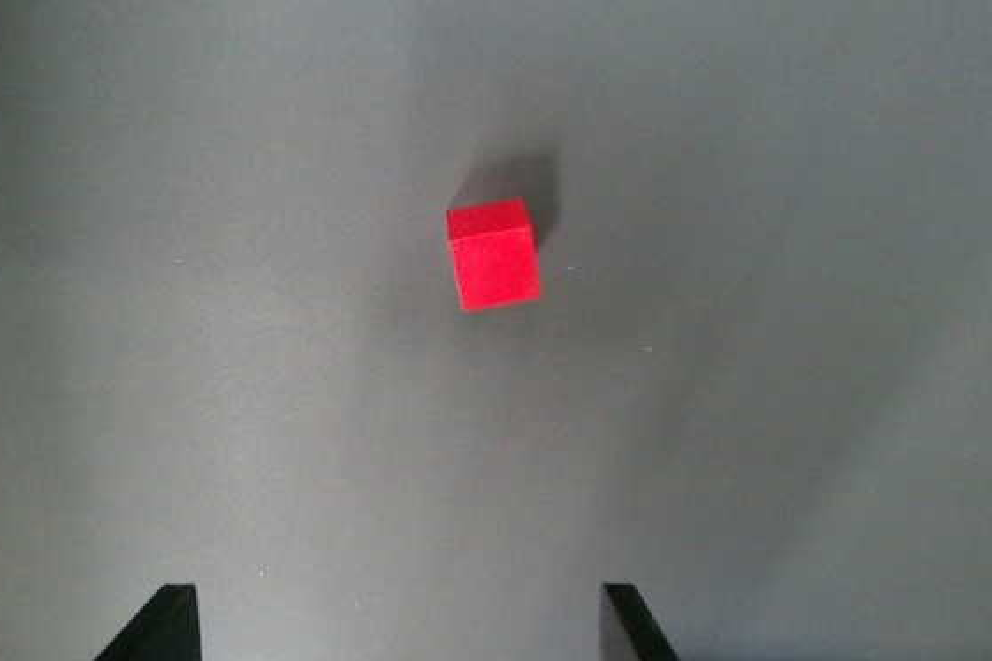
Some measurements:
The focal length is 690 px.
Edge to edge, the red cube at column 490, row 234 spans 1.4in.
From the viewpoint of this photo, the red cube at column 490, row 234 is 11.0in away.
